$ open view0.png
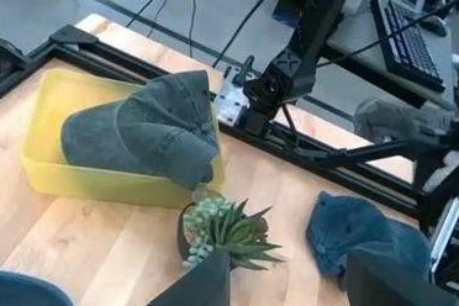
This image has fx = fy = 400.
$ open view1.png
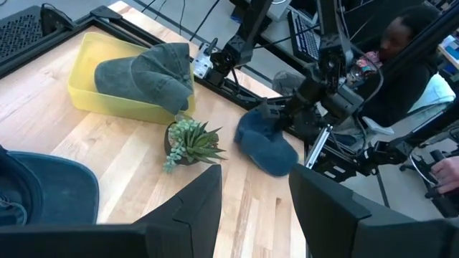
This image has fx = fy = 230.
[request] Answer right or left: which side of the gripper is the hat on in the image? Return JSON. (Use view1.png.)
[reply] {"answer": "left"}
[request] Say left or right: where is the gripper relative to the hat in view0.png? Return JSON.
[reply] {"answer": "right"}
